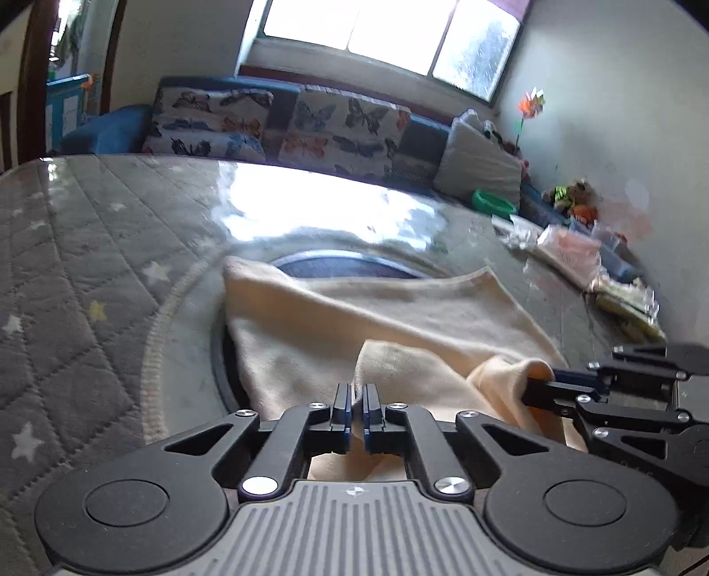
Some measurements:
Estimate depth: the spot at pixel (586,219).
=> Seen from the camera, the spot at pixel (586,219) lies at a depth of 1.52 metres.
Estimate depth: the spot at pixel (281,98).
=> Seen from the camera, the spot at pixel (281,98) lies at a depth of 1.39 metres.
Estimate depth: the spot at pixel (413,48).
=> Seen from the camera, the spot at pixel (413,48) lies at a depth of 1.96 metres.
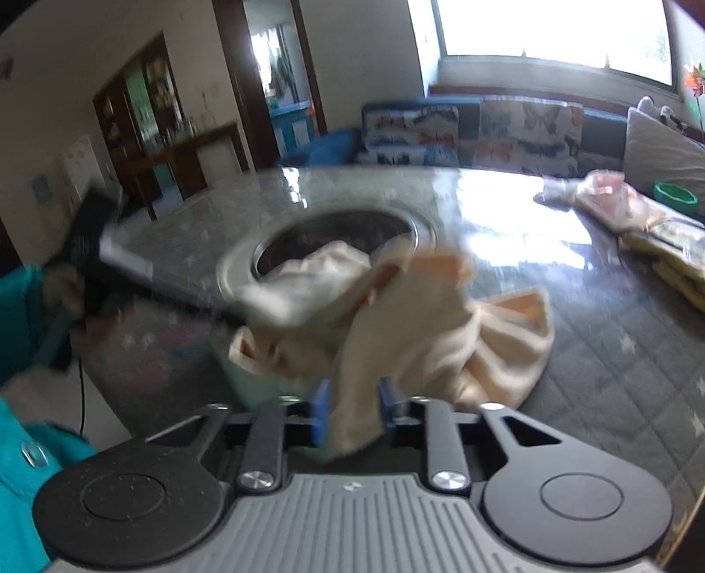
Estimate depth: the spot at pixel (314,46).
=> Seen from the camera, the spot at pixel (314,46) lies at a depth of 1.76 metres.
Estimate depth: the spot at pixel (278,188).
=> Seen from the camera, the spot at pixel (278,188) lies at a depth of 0.70 metres.
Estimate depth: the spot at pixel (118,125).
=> Seen from the camera, the spot at pixel (118,125) lies at a depth of 3.29 metres.
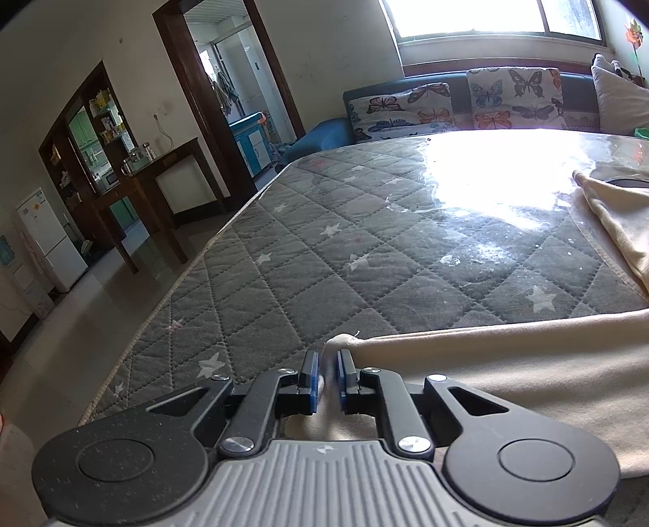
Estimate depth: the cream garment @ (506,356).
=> Seen from the camera, the cream garment @ (506,356) lies at a depth of 0.13 metres.
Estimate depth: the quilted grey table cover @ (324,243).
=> Seen from the camera, the quilted grey table cover @ (324,243) lies at a depth of 0.29 metres.
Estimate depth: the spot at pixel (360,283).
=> Seen from the camera, the spot at pixel (360,283) lies at a depth of 0.23 metres.
